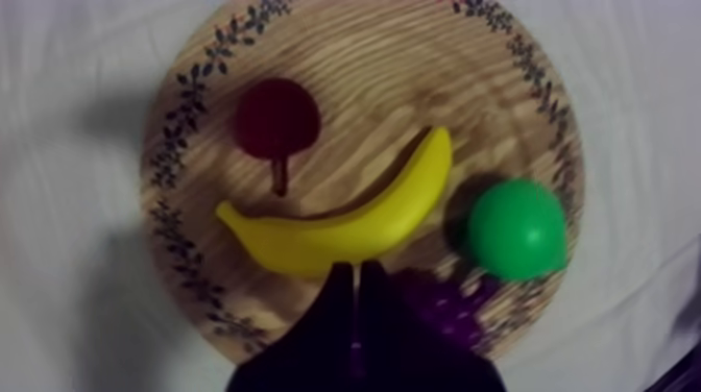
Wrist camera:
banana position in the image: (344, 224)
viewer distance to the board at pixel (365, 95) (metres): 0.270
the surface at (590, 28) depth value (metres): 0.299
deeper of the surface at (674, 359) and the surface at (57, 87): surface at (674, 359)
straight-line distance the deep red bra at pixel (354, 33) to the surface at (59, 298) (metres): no deep red bra in view
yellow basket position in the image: yellow basket not found
